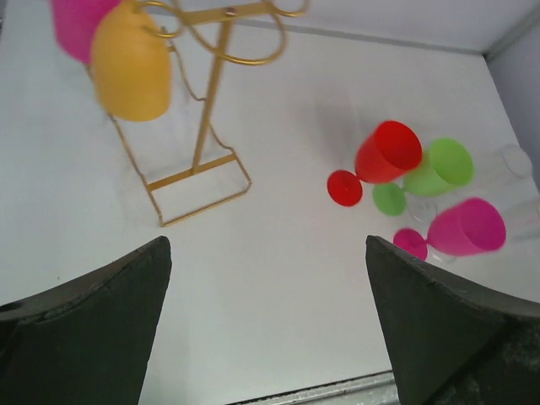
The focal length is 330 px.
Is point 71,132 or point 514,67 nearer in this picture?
point 71,132

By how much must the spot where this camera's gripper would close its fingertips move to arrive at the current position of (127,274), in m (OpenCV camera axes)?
(-0.043, 0.004, -0.046)

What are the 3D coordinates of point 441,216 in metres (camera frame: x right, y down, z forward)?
(0.263, 0.021, 0.508)

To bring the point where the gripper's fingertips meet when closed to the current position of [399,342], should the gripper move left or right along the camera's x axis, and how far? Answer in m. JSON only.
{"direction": "right", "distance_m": 0.046}

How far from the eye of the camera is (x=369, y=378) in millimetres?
519

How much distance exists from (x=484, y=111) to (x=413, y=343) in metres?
0.911

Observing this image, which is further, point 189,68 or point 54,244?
point 189,68

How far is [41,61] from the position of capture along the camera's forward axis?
0.556 meters

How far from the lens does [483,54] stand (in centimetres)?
91.8

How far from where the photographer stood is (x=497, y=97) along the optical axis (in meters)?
0.848

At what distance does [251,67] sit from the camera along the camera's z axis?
669 mm

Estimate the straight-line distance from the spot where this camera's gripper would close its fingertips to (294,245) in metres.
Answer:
0.418

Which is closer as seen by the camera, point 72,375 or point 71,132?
point 72,375

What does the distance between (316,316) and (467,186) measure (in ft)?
1.019

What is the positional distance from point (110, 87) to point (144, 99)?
0.108 ft

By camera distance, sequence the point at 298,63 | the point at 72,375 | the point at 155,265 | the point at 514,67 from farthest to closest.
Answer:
the point at 514,67 → the point at 298,63 → the point at 155,265 → the point at 72,375

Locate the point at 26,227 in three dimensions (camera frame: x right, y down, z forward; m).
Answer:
(-0.353, 0.035, 0.466)

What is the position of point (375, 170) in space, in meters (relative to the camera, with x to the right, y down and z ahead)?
(0.154, -0.048, 0.489)

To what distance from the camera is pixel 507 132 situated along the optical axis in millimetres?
812

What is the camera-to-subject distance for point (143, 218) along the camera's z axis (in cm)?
51.2

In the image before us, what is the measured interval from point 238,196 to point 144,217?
0.508ft

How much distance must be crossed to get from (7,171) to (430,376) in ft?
1.959

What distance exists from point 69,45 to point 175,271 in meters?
0.319

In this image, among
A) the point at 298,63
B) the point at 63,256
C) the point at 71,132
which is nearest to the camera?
the point at 63,256

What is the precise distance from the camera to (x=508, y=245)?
2.257 ft

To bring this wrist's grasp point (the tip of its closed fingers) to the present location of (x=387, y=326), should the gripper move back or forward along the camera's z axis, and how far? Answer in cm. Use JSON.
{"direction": "back", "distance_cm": 2.6}

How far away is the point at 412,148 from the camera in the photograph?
502 mm
